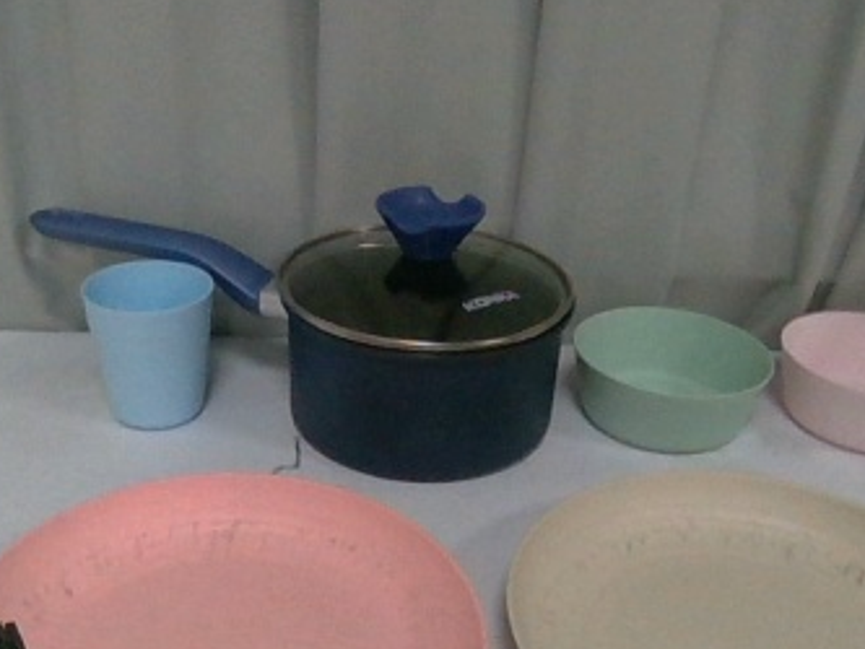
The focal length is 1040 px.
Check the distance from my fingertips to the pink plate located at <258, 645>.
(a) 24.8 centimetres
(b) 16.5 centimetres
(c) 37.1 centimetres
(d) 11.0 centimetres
c
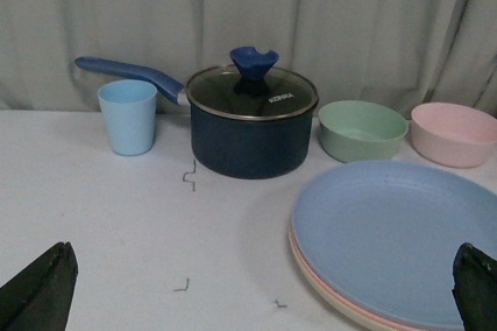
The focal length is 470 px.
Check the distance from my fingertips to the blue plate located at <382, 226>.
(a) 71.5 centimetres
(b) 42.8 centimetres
b
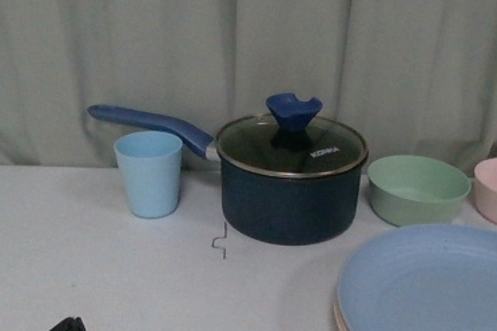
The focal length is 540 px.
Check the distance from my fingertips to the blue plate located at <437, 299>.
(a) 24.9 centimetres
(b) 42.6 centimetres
b
